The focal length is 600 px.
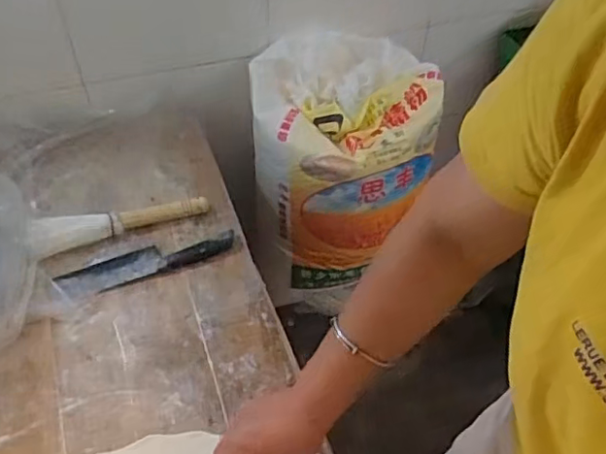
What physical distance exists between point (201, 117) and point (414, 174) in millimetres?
394

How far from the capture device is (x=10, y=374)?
2.395 ft

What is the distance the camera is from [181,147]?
3.374ft

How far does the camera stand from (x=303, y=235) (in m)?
1.123

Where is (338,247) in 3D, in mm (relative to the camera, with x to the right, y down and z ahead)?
(67, 40, 1142)

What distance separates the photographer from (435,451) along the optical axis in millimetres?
1430

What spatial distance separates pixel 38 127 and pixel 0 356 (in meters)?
0.425

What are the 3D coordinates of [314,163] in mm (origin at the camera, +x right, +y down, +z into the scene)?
(19, -106, 999)

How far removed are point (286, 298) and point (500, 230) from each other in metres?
0.830

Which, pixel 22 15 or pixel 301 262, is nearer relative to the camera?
pixel 22 15

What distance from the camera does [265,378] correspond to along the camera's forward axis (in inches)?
28.94

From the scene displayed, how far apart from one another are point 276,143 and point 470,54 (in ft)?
1.652

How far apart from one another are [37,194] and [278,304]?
0.548 meters

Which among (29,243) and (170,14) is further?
(170,14)

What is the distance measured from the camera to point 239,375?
0.736 meters

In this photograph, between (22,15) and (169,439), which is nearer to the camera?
(169,439)

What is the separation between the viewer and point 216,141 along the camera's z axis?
1.086m

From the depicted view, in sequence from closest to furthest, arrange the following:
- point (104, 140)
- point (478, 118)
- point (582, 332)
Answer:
point (582, 332) < point (478, 118) < point (104, 140)

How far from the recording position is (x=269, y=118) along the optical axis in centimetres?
105.6

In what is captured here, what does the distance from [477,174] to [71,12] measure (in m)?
0.923

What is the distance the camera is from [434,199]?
47.3 cm

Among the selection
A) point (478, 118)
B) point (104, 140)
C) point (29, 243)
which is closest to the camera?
point (478, 118)

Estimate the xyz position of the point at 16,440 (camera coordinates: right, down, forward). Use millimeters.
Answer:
(-325, 243, 682)
